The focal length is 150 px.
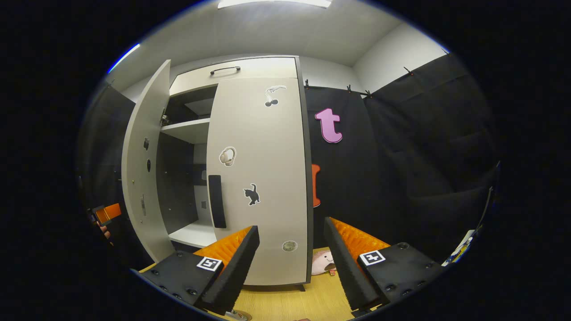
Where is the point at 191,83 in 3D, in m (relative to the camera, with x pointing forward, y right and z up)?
(0.382, -0.375, 0.360)

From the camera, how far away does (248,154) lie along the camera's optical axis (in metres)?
0.35

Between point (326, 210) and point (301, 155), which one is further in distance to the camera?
point (326, 210)

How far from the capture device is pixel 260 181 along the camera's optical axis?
35.1 cm

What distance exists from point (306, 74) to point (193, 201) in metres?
1.92

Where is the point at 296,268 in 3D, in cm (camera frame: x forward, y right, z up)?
(34.3, 3.3, -38.3)

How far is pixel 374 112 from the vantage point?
0.94m

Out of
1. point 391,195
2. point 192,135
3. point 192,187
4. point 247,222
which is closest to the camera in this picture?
point 247,222

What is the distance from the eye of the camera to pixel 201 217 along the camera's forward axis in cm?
63.3

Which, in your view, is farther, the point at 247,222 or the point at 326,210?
the point at 326,210

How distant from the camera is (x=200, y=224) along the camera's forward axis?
0.55 m

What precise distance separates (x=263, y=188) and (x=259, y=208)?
6.1 centimetres

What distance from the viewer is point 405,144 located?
713mm

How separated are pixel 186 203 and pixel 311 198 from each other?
0.59m

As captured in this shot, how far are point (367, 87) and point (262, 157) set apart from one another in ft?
6.26

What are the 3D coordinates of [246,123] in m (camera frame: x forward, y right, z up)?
(0.360, -0.107, 0.123)

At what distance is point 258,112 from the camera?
0.37m

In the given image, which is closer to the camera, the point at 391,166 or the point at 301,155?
the point at 301,155

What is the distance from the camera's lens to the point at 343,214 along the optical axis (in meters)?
0.91

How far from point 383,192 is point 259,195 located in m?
0.97

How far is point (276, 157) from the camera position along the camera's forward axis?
36.1 cm

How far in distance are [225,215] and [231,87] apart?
43.4cm

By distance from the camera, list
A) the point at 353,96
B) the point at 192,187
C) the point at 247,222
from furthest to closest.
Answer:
the point at 353,96 → the point at 192,187 → the point at 247,222
